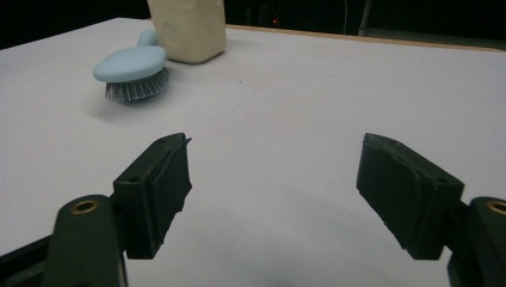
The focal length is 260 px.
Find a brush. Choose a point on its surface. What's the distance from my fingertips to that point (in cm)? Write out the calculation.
Where the fingertips would meet: at (273, 158), depth ~ 11.2 cm
Brush: at (133, 71), depth ~ 24.7 cm
Ahead = object depth - fingertip depth = 24.7 - 11.2 = 13.5 cm
Right of the fingertips ~ -12.3 cm
Down from the fingertips ~ -7.6 cm
Distance = sqrt(ahead**2 + right**2 + down**2) = sqrt(13.5**2 + (-12.3)**2 + (-7.6)**2) = 19.8 cm
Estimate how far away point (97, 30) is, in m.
0.56
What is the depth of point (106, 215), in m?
0.06
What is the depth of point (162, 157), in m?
0.08
